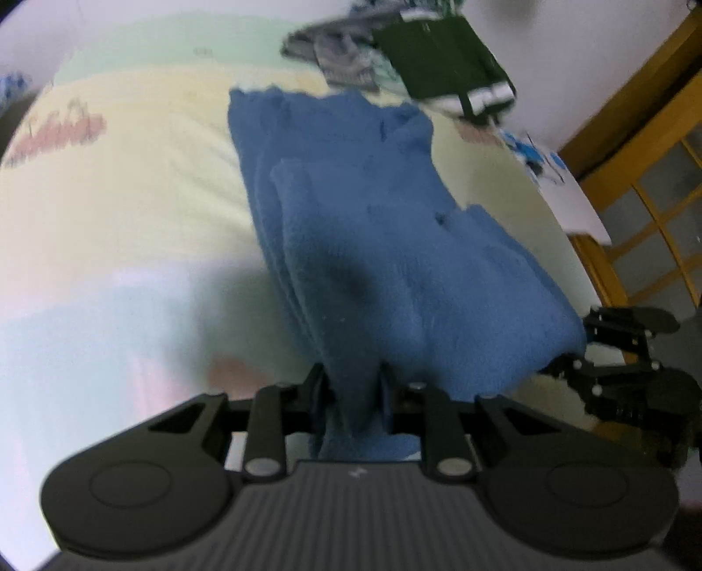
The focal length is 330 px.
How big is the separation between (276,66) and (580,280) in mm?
553

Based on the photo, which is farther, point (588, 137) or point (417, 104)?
point (588, 137)

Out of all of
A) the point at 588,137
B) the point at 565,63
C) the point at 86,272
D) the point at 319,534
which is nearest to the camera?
the point at 319,534

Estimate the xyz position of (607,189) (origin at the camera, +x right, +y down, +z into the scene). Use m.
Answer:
(1.145, -0.486, 1.152)

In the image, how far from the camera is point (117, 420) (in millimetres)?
145

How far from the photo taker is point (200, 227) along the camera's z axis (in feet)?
0.745

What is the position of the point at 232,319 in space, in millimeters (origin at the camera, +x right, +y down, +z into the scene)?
(-85, 17, 206)

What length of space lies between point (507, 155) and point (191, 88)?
20.33 inches

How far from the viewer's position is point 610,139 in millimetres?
1116

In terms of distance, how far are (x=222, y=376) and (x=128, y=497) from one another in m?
0.151

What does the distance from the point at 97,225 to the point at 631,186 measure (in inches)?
67.04

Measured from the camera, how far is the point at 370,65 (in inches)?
16.72

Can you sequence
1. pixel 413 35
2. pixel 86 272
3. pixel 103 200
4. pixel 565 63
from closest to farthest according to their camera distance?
pixel 86 272, pixel 103 200, pixel 413 35, pixel 565 63

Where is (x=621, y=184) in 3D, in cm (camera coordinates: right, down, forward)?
(118.6, -49.6, 107.6)

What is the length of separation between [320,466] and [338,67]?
52.6cm

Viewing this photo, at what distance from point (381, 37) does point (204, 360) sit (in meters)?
0.571

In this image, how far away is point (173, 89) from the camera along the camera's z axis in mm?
283

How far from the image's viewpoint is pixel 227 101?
0.305 meters

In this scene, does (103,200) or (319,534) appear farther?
(103,200)

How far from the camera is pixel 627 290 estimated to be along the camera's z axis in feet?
3.854

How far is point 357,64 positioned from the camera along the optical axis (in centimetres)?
42.7

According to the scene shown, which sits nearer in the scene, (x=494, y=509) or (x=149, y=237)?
(x=494, y=509)

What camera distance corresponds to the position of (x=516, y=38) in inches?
24.13
